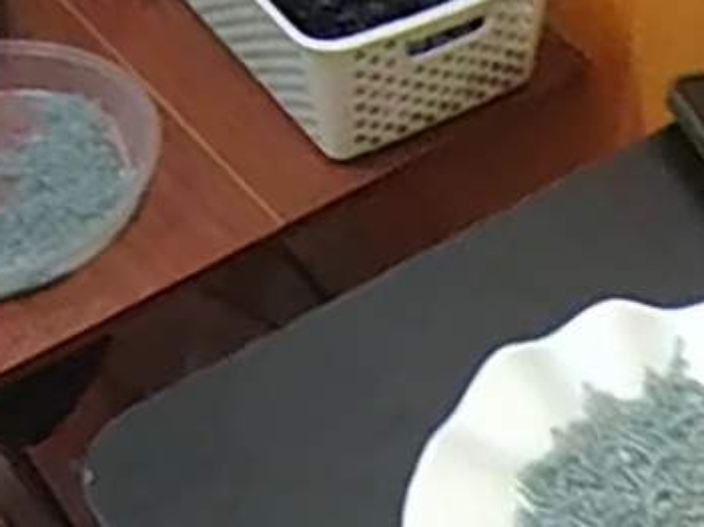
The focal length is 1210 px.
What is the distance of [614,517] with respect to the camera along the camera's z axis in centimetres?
38.9

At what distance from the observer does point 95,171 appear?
2.801 feet

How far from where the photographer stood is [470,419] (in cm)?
41.5

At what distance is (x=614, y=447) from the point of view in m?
0.414

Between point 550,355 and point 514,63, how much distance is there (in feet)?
1.580

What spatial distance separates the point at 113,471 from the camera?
0.442 meters

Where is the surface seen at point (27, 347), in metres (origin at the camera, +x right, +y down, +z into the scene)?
(-0.194, 0.051, 0.753)

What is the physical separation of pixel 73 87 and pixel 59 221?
0.153 metres

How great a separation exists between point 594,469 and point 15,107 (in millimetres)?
633

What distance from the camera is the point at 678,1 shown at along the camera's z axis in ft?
2.664

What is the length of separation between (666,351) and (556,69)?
522mm

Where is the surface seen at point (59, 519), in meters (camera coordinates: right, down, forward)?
(-0.273, 0.242, 1.170)

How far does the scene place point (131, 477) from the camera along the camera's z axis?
1.464 ft

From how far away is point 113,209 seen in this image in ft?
2.675

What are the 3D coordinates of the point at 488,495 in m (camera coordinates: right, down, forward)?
(0.046, 0.078, 0.401)

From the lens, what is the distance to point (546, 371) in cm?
42.8
